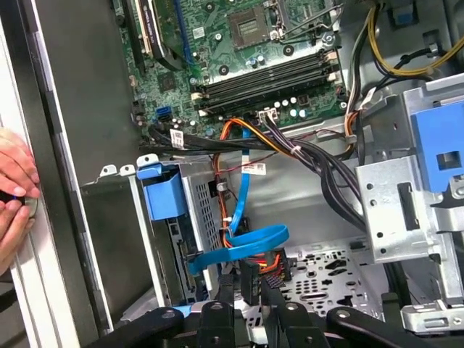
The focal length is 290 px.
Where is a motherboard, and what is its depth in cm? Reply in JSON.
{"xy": [210, 61], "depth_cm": 33.8}
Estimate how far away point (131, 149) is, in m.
0.331
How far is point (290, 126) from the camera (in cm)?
32.4
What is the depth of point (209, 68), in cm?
33.9
